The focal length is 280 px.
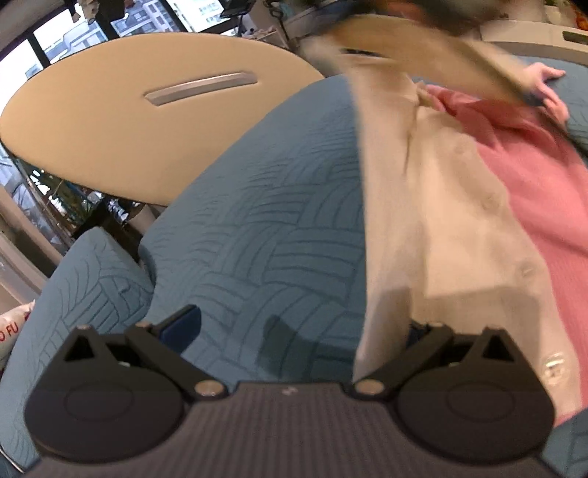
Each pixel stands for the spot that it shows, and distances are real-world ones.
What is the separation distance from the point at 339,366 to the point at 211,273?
185 mm

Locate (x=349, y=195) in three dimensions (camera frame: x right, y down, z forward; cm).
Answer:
(5.4, -4.9, 25.2)

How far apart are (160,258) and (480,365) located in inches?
17.20

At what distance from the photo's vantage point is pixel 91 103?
0.54 meters

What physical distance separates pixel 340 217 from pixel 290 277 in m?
0.07

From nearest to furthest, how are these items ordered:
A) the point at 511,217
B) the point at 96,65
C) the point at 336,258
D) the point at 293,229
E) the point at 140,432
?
1. the point at 140,432
2. the point at 511,217
3. the point at 336,258
4. the point at 293,229
5. the point at 96,65

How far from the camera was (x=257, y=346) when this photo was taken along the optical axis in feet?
0.61

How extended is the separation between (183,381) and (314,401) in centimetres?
3.4

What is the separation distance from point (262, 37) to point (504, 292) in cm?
296.0

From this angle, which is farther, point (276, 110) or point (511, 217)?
point (276, 110)

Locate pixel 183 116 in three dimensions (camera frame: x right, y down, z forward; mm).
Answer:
(-332, -398, 716)

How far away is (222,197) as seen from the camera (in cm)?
42.4

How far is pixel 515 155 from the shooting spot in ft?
0.56

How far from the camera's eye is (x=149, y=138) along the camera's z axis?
26.54 inches

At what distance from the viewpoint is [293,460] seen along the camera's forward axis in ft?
0.13

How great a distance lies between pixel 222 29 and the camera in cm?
222.3

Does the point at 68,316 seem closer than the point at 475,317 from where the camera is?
No

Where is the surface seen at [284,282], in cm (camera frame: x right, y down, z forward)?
(-0.6, 2.8, 21.6)

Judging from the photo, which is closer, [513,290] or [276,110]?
[513,290]

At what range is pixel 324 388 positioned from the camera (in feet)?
0.20

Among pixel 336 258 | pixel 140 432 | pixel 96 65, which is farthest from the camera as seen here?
pixel 96 65

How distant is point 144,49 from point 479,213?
926 millimetres

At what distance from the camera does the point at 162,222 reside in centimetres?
52.0
